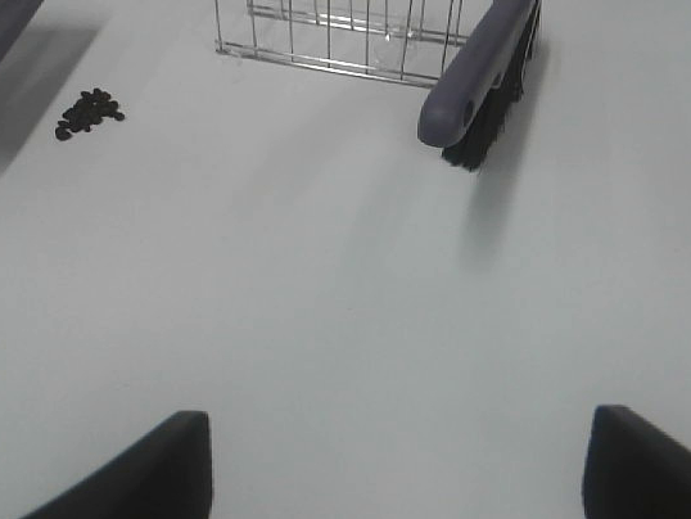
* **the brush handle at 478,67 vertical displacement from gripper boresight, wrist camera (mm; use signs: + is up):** 56
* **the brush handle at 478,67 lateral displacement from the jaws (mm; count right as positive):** 59
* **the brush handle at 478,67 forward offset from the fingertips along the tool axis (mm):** 330
